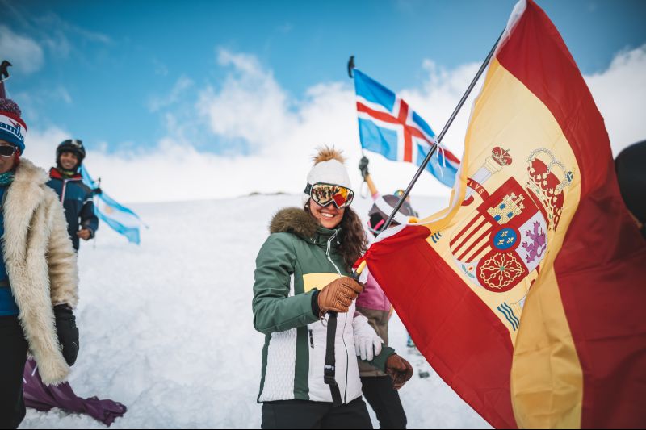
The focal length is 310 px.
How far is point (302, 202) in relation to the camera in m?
2.51

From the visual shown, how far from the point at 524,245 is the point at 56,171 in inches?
228

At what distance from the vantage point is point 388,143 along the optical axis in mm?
5266

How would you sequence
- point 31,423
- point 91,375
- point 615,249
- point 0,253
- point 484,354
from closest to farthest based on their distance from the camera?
point 615,249
point 484,354
point 0,253
point 31,423
point 91,375

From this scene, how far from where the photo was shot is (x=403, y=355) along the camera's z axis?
531 cm

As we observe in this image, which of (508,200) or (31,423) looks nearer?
(508,200)

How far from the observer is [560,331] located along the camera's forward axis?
1418mm

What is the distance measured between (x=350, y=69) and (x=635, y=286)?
433cm

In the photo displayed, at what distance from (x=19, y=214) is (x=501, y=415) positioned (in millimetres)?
3257

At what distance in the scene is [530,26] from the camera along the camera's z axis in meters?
2.04

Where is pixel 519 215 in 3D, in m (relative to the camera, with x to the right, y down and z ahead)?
(1.23, 0.00, 1.97)

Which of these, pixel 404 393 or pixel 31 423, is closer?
pixel 31 423

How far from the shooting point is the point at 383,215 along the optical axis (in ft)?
12.8

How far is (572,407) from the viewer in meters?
1.28

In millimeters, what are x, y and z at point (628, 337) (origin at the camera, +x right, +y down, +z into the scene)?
(1295, 520, 1334)

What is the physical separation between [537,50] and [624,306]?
162 centimetres

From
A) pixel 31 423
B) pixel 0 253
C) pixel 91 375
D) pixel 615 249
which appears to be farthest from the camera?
pixel 91 375

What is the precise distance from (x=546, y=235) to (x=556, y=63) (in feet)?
3.64

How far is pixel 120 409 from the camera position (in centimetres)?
346

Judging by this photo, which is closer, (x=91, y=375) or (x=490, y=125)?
(x=490, y=125)

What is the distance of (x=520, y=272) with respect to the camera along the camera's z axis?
6.56 feet

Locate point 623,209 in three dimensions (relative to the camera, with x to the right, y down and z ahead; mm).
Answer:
(1470, -28, 1538)

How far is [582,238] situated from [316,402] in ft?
5.25
